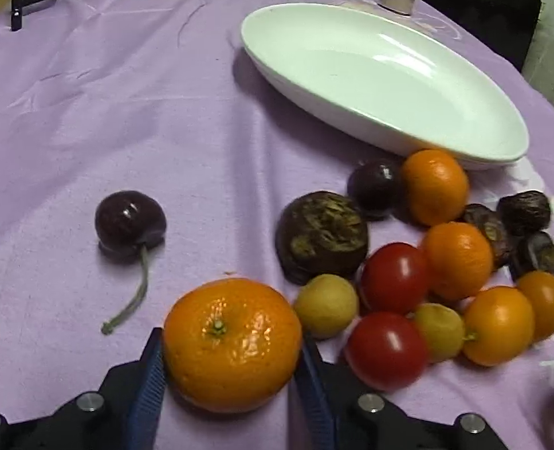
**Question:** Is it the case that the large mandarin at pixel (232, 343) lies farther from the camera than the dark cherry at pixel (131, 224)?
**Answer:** No.

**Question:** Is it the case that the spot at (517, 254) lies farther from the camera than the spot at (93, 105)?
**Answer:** No.

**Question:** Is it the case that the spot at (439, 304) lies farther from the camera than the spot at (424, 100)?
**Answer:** No.

